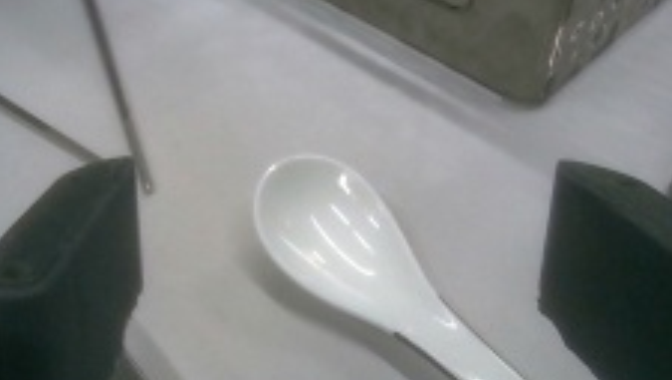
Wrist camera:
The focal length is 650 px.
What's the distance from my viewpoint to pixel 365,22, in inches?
11.9
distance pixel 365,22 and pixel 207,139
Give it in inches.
3.9
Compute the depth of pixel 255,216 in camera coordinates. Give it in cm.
20.7
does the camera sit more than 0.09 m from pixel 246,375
Yes
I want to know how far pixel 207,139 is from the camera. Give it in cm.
25.9
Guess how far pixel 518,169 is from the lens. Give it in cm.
24.5
